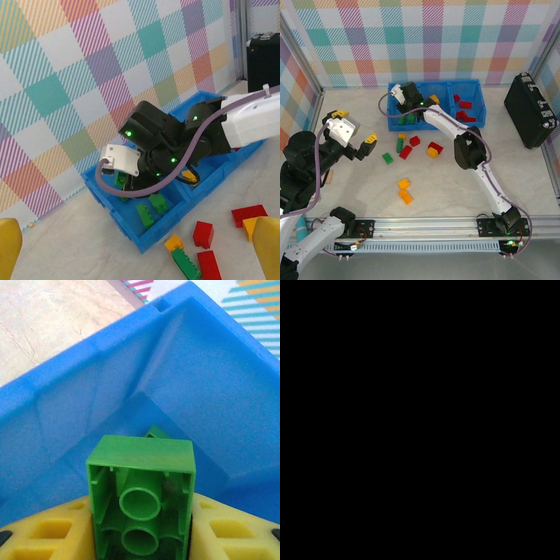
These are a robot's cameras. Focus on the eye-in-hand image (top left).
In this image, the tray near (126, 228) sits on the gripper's left.
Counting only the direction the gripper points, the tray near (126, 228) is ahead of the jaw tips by 27.4 centimetres.
